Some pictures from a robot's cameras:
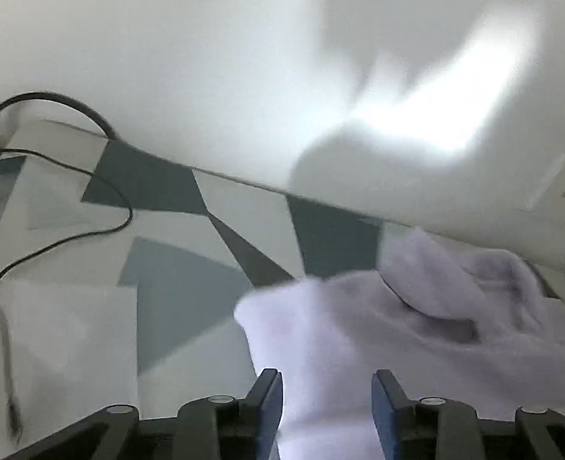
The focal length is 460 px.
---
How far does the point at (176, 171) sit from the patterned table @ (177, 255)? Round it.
4 inches
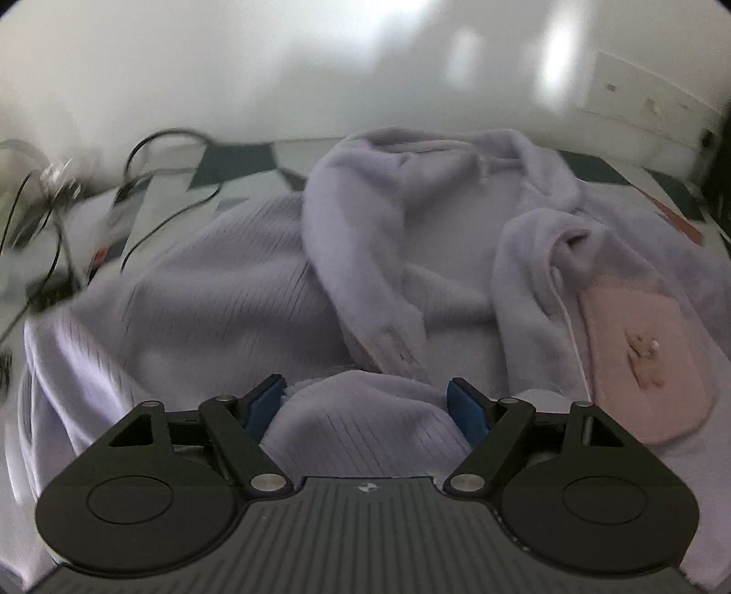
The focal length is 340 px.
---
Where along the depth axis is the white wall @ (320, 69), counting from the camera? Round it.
12 inches
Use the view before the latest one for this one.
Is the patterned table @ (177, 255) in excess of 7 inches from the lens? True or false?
True
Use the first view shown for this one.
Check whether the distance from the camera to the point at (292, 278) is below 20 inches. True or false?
True
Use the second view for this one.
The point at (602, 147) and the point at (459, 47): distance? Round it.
10 inches
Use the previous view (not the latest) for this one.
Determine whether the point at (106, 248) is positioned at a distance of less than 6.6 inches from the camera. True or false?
False
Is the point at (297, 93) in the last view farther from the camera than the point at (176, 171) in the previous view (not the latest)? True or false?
False
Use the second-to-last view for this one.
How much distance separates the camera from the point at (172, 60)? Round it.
14 inches
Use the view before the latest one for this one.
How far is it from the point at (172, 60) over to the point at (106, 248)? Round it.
6 inches
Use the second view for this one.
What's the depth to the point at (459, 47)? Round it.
11 inches
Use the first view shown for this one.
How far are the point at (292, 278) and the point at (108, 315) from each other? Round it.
6 inches
